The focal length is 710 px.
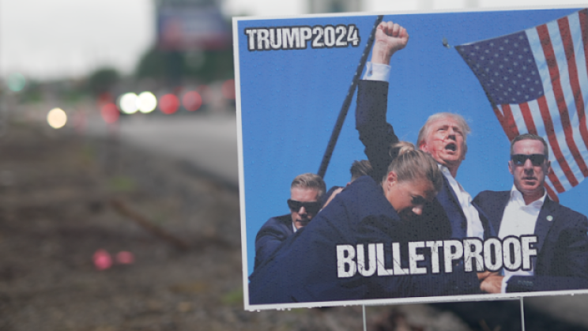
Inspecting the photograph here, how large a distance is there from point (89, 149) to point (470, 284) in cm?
2028

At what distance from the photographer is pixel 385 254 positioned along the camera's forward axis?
2673mm

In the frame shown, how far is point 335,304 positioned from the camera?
8.79 ft

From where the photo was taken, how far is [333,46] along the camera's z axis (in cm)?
271

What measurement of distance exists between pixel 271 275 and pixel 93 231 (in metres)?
6.05

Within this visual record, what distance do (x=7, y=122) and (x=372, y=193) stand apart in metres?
51.7

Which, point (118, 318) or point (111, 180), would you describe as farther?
point (111, 180)

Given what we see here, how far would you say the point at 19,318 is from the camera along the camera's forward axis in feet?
16.3

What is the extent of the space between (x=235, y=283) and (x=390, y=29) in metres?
3.46

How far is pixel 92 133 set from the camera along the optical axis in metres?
31.5

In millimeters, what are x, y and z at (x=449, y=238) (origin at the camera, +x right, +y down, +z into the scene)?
(590, 279, 2670)

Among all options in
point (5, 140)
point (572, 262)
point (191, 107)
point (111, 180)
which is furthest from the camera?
point (191, 107)

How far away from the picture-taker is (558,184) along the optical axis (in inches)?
106

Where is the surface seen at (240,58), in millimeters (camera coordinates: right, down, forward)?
(-203, -408, 2723)

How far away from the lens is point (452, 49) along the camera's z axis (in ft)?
8.90

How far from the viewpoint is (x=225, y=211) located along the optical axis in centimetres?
943

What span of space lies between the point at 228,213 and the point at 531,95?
6.85m

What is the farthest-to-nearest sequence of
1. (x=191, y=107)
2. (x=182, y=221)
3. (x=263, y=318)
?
(x=191, y=107), (x=182, y=221), (x=263, y=318)

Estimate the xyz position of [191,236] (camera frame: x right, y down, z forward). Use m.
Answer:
(-1.12, 0.78, 7.86)

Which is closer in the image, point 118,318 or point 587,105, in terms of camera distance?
point 587,105

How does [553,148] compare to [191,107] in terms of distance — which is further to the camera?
[191,107]

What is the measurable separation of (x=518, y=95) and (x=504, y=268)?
67 cm

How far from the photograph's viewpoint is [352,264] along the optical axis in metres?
2.68
